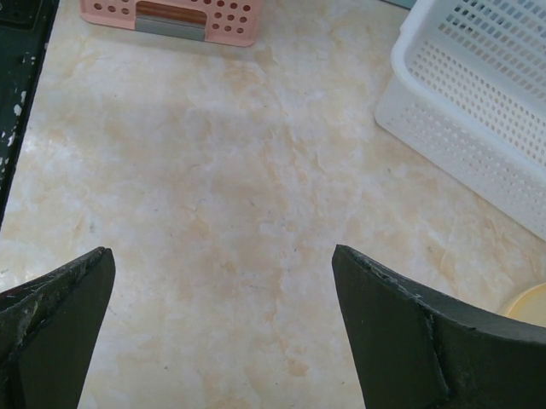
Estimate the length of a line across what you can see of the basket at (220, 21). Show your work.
Physical size: about 18.6 cm
Edge pixels: (94, 23), (258, 23)
Apparent size = 258 - 94 = 164 px
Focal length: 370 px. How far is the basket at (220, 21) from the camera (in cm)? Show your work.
Distance = focal length * physical size / apparent size = 370 * 18.6 / 164 = 42.0 cm
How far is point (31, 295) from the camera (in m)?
0.094
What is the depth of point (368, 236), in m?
0.400
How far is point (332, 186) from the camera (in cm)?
41.1
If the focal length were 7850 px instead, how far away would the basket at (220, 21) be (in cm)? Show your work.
Distance = focal length * physical size / apparent size = 7850 * 18.6 / 164 = 890.3 cm
